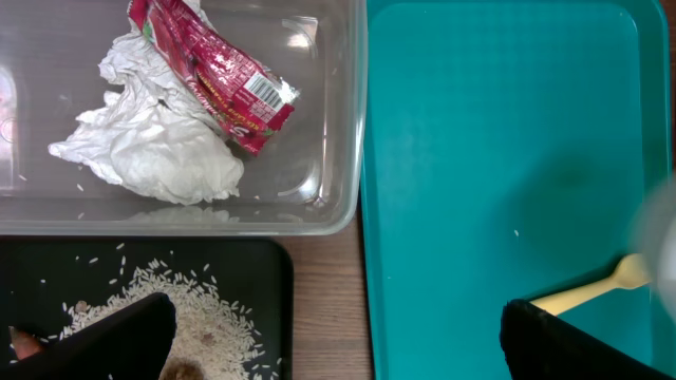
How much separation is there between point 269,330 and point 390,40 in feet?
0.899

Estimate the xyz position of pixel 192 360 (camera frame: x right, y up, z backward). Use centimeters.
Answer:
(-12.2, -14.0, -28.2)

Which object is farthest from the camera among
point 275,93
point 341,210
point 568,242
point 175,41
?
point 568,242

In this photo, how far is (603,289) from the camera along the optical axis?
324 millimetres

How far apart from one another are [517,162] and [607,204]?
0.347 feet

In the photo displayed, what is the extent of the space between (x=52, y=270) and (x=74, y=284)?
0.020m

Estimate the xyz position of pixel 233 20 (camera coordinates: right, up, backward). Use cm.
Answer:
(-8.8, 14.3, -28.4)

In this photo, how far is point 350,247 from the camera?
0.303 m

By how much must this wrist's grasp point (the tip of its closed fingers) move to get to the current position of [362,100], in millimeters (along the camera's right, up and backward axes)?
(14, 86, -103)

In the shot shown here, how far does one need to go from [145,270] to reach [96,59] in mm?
173

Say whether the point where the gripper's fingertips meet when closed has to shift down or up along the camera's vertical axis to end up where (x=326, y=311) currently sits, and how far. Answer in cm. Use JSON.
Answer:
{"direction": "down", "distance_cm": 7.2}

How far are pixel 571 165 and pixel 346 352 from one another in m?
0.276

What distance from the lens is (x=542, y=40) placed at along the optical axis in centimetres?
32.3

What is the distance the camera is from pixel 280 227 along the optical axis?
198 millimetres

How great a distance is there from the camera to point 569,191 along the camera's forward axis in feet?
1.076

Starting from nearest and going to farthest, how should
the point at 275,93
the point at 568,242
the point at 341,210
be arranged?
the point at 341,210 → the point at 275,93 → the point at 568,242

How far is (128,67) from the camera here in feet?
0.821

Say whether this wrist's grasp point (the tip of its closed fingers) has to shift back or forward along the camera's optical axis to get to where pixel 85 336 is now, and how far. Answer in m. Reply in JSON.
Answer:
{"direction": "back", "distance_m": 0.028}

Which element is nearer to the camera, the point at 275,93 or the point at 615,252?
the point at 275,93

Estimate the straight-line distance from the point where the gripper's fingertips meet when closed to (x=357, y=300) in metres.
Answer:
0.219

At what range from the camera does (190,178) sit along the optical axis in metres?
0.251

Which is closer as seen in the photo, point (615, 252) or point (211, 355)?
point (211, 355)

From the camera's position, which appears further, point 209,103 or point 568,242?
point 568,242

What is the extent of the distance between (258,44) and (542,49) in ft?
0.866

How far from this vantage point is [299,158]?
11.51 inches

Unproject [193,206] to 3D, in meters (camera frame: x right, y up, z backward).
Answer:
(-0.115, -0.012, -0.270)

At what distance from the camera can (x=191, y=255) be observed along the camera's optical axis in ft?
0.930
